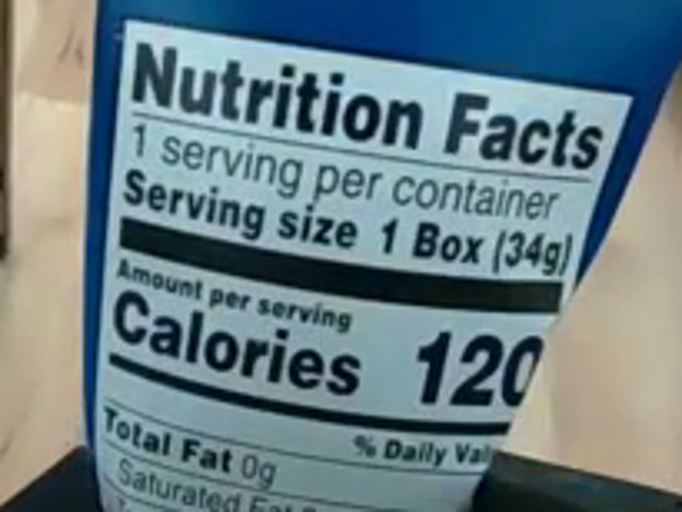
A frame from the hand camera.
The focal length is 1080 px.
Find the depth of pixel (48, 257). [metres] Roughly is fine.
0.39 m
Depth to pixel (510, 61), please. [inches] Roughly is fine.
3 in
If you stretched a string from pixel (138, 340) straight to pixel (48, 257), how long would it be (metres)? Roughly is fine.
0.32 m
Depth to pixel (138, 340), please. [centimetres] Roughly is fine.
8 cm
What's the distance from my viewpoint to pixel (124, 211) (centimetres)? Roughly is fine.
8 cm
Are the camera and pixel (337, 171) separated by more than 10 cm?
No
